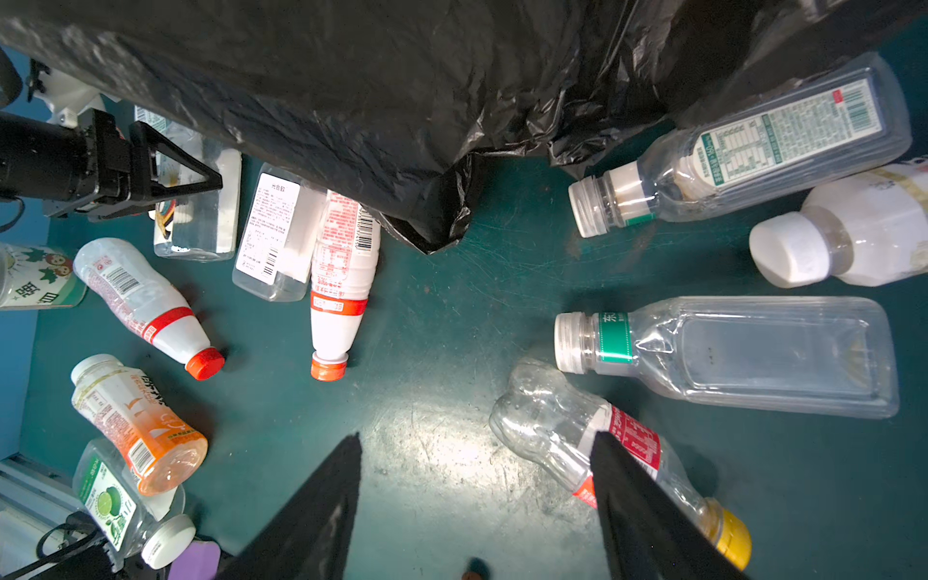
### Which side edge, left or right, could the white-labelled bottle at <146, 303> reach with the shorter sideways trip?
Left

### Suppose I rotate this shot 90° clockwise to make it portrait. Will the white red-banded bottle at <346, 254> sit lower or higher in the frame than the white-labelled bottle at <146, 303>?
Lower

